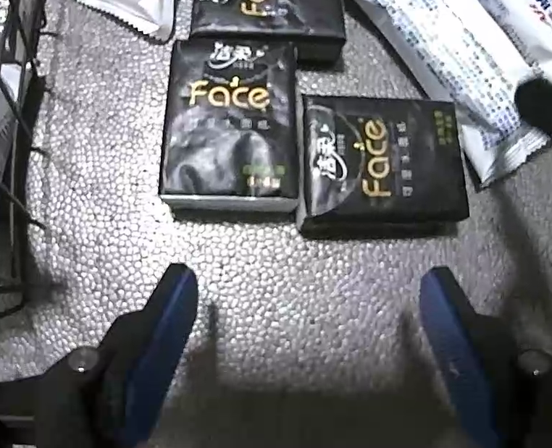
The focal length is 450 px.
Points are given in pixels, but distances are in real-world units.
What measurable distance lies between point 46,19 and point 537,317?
0.855ft

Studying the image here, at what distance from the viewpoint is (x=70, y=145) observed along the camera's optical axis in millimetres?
165

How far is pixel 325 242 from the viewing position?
16.8cm

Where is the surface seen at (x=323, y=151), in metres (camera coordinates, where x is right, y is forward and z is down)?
(0.016, 0.151, -0.025)

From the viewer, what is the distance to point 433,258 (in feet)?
0.561

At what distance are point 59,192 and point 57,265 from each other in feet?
0.092

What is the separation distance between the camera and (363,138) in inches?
6.01

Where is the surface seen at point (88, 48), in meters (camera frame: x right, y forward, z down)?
(-0.084, 0.173, -0.074)

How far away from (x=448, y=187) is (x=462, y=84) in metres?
0.044

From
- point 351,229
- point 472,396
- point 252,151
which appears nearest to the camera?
point 472,396

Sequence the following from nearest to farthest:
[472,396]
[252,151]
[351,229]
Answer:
[472,396] < [252,151] < [351,229]

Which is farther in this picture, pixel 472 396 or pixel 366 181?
pixel 366 181

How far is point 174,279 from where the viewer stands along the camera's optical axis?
115 millimetres

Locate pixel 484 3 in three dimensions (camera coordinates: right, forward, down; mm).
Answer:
(91, 162, -94)

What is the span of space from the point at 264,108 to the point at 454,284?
0.087 m

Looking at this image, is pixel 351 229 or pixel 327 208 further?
pixel 351 229

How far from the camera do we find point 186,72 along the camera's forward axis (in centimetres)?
15.2

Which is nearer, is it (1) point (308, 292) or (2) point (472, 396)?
(2) point (472, 396)

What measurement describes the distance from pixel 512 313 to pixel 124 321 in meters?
0.153

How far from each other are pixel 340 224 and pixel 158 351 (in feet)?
0.272

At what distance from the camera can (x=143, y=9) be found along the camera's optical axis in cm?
16.6

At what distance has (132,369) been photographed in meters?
0.082

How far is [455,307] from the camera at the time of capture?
0.099 meters
